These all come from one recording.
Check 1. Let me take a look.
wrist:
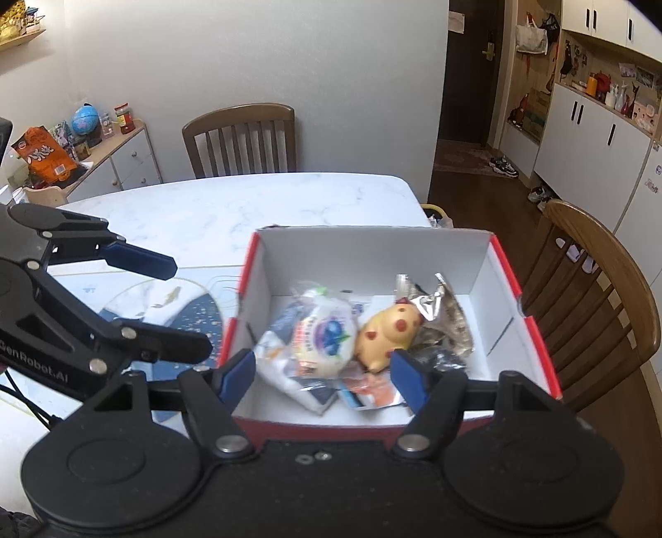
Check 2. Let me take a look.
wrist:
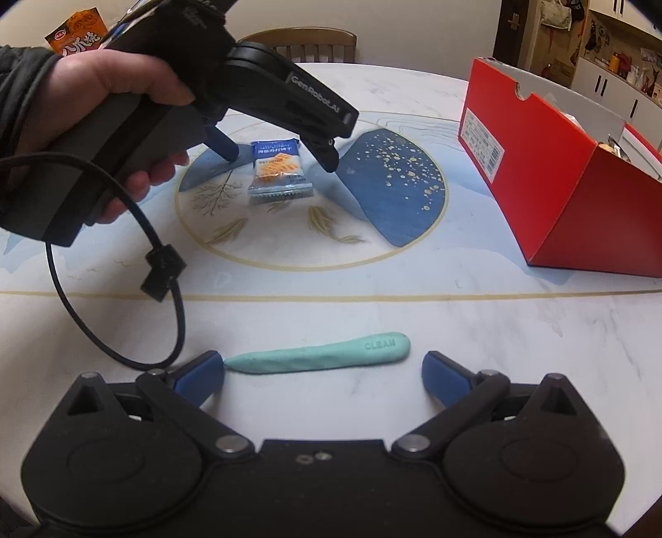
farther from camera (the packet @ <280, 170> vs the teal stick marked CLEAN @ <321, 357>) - The packet.
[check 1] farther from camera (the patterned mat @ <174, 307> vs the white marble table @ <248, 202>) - The white marble table.
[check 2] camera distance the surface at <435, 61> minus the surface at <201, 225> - 29.8 inches.
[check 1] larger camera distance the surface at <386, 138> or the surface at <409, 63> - The surface at <386, 138>.
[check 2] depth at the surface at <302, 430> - 5.2 inches.
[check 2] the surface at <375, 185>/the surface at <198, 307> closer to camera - The surface at <198, 307>.
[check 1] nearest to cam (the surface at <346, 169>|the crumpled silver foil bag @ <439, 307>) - The crumpled silver foil bag @ <439, 307>.
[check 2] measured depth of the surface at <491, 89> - 8.5 inches.
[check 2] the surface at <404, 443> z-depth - 2.2 inches.
